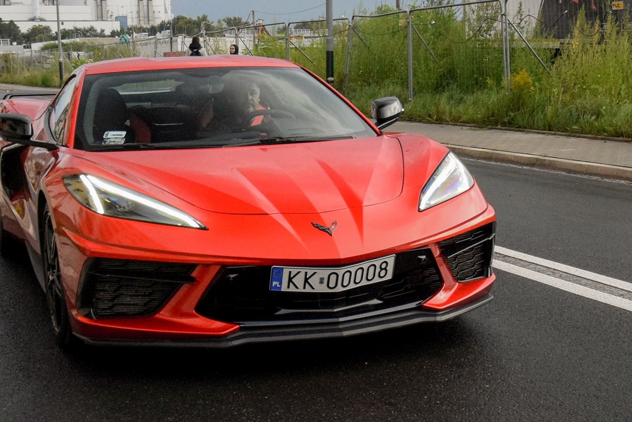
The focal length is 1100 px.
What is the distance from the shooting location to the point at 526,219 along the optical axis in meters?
8.68

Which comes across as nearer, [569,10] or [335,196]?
[335,196]

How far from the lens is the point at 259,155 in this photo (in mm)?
5223

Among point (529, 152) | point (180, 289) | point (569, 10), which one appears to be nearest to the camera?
point (180, 289)

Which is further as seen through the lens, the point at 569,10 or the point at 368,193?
the point at 569,10

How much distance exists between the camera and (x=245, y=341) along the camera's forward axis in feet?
14.3

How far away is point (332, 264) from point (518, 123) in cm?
1346

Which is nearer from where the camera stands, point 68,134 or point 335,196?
point 335,196

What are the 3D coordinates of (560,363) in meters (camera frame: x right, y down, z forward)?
(1.05, 0.65, 4.68)

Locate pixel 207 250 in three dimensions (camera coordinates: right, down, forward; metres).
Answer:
(-0.42, 0.16, 4.33)

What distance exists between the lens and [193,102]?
586 centimetres

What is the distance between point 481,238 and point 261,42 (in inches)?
989

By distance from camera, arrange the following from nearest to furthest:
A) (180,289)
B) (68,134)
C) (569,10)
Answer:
(180,289) < (68,134) < (569,10)

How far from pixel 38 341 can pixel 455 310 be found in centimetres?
206

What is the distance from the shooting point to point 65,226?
4846 millimetres

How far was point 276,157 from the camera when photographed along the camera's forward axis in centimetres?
518

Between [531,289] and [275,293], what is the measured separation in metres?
2.21

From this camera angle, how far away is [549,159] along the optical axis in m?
12.6

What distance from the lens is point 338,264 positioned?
431 cm

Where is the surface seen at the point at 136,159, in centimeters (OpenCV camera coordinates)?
(-83, -24, 515)

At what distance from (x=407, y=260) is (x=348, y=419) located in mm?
777

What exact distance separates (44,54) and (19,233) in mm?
69206

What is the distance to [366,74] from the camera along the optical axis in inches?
925
